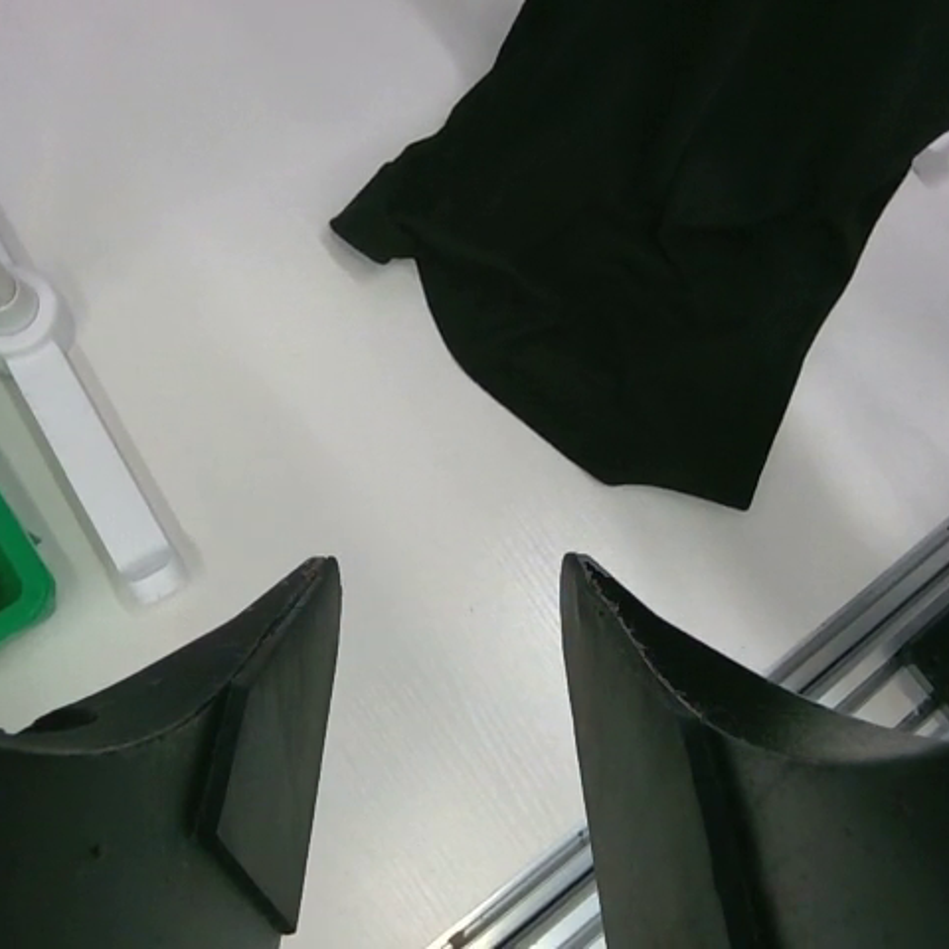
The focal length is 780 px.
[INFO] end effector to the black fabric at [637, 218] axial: 14.7in
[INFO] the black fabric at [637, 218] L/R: Right
